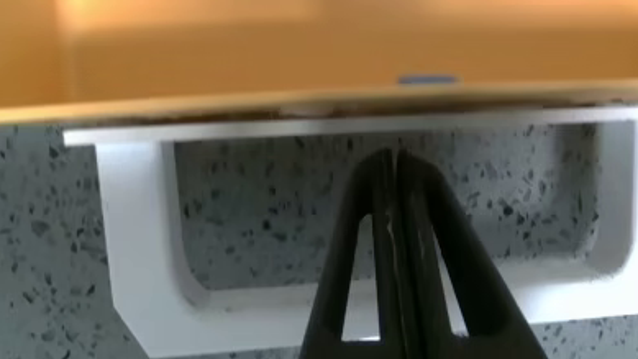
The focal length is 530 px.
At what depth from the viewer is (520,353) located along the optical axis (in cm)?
7.8

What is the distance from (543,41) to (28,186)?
15.8 centimetres

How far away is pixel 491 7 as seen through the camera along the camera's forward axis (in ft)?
0.521

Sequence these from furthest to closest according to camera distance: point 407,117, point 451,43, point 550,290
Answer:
point 451,43 → point 550,290 → point 407,117

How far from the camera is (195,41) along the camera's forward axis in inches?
6.07

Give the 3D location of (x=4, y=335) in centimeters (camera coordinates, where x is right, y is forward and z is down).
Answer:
(-9.2, 15.8, 4.6)

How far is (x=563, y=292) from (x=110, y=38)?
0.141m

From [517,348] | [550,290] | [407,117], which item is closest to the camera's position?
[517,348]

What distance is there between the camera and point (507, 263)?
0.520ft

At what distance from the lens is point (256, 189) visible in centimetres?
16.1

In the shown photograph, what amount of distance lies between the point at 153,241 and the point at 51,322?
59mm

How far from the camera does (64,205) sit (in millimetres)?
157

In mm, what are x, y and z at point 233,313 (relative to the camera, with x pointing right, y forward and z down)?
(-20, 128, 32)

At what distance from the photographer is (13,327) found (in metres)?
0.158

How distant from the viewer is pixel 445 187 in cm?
11.4

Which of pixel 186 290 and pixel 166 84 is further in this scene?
pixel 166 84

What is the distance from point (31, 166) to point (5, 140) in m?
0.010

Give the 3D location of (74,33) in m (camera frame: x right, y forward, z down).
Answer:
(-0.067, 0.150, -0.040)

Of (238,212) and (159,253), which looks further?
(238,212)

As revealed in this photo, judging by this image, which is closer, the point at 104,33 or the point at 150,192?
the point at 150,192

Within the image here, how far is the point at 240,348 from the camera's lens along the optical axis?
129mm

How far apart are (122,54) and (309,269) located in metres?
0.082
